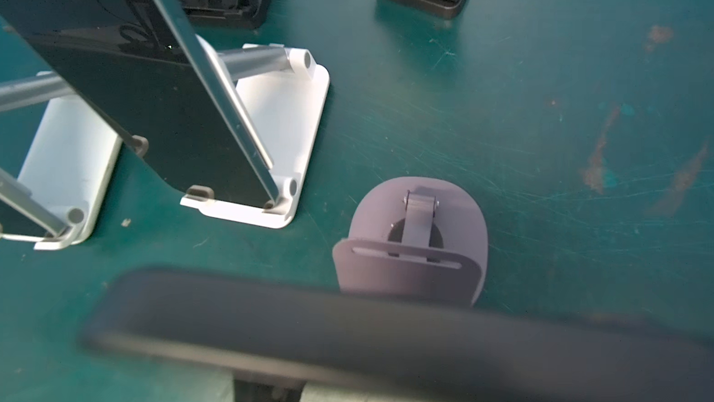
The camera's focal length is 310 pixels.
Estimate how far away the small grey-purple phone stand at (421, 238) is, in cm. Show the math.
Physical span ≈ 8.4 cm
Opposite edges: (349, 230), (488, 247)
Apparent span = sqrt((488 - 349)^2 + (247 - 230)^2) = 140 px
Distance from the camera = focal length * physical span / apparent span = 310 * 8.4 / 140 = 18.6 cm
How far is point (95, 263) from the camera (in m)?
0.202
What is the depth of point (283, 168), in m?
0.199
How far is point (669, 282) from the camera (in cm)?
16.6
